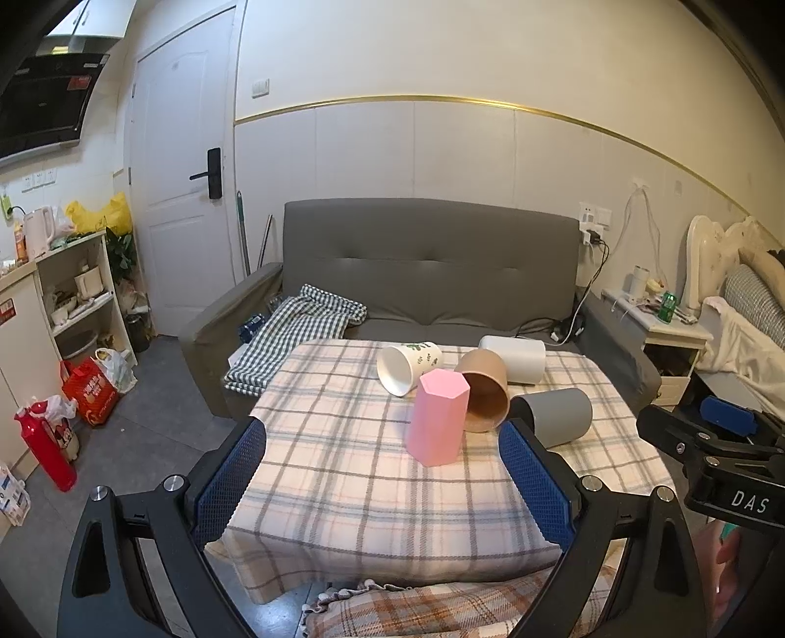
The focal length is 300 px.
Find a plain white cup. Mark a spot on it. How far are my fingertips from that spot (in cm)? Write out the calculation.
Where the fingertips would meet: pixel (381, 415), depth ≈ 13.1 cm
Plain white cup: pixel (402, 364), depth ≈ 41.2 cm
Ahead = object depth - fingertip depth = 41.2 - 13.1 = 28.1 cm
Right of the fingertips ≈ 2.8 cm
Down from the fingertips ≈ 0.3 cm
Distance = sqrt(ahead^2 + right^2 + down^2) = sqrt(28.1^2 + 2.8^2 + 0.3^2) = 28.2 cm
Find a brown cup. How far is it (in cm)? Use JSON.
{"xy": [484, 368], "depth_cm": 33.9}
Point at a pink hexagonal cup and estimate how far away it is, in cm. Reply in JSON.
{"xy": [434, 433], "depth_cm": 29.3}
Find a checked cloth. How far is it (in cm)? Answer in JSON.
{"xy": [317, 313], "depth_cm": 101.7}
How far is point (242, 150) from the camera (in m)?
1.06
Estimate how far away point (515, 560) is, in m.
0.20
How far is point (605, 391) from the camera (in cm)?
41.2
